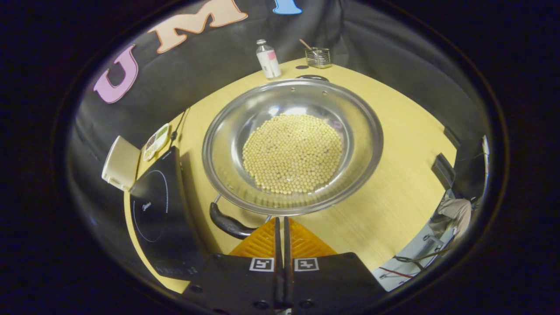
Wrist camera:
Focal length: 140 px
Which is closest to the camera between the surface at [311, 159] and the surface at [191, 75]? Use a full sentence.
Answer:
Of the surface at [191, 75] and the surface at [311, 159], the one nearer the lens is the surface at [311, 159].
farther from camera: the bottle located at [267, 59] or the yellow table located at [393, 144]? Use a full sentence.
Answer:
For the bottle located at [267, 59] versus the yellow table located at [393, 144], the deeper object is the bottle.
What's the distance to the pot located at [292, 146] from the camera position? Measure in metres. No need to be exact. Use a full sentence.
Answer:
In this image, the depth of the pot located at [292, 146] is roughly 0.24 meters.
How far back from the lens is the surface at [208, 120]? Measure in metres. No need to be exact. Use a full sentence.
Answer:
From the lens, the surface at [208, 120] is about 0.36 meters away.
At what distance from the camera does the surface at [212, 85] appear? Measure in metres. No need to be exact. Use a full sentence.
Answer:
From the viewpoint of this photo, the surface at [212, 85] is 0.44 meters away.
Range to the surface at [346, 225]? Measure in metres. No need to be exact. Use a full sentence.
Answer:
In this image, the depth of the surface at [346, 225] is roughly 0.16 meters.
